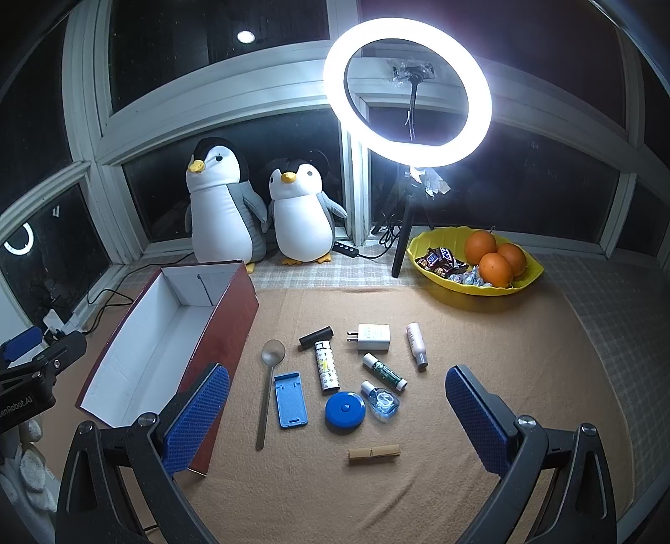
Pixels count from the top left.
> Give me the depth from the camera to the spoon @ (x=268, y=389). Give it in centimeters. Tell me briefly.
From the lens, the spoon @ (x=268, y=389) is about 33.3 cm away.
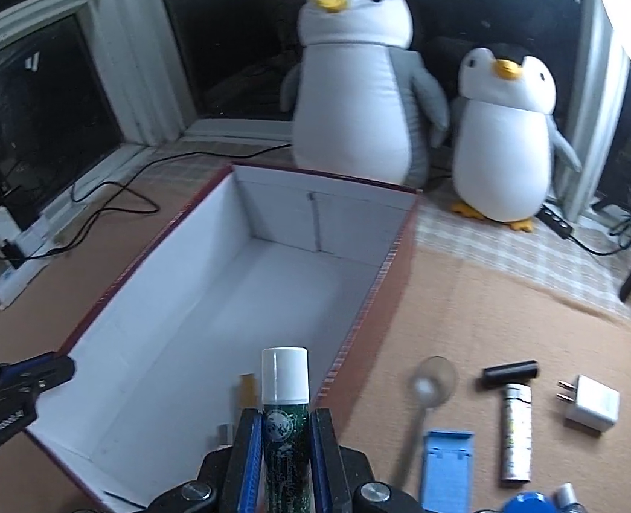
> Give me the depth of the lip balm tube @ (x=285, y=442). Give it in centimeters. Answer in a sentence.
From the lens, the lip balm tube @ (x=285, y=442) is about 10.3 cm away.
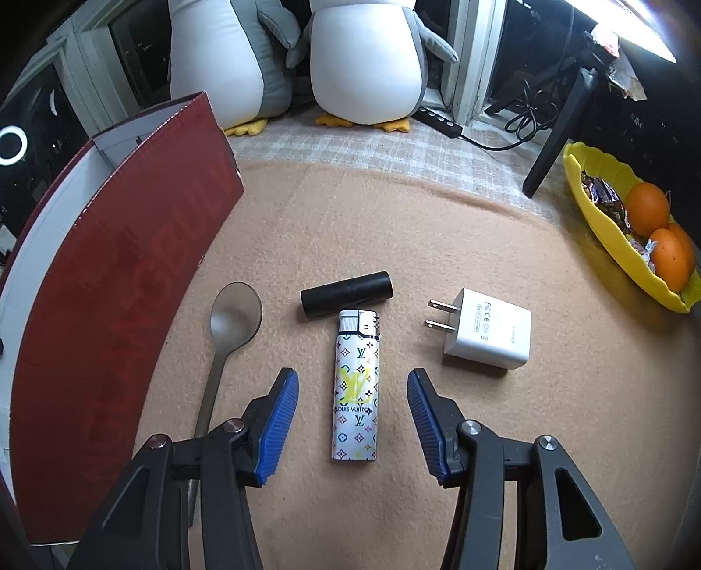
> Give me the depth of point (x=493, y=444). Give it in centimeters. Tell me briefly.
From the lens, point (x=493, y=444) is about 6.6 cm away.
